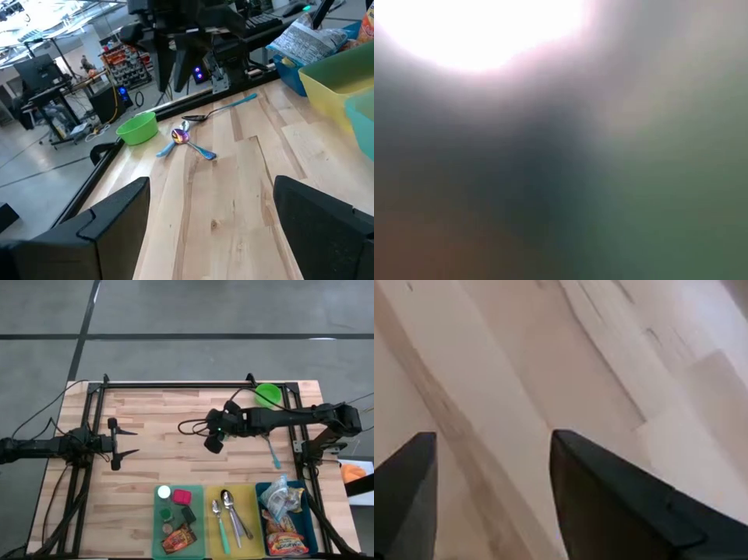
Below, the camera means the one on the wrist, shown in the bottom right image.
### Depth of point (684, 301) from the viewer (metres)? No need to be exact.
0.35 metres.

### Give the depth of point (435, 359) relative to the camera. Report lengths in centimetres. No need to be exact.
27 centimetres.

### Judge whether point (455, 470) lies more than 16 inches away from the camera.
No

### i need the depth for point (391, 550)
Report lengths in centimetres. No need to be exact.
Close to 6 centimetres.

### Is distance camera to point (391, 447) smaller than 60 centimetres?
Yes

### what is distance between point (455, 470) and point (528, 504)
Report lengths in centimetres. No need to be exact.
5 centimetres

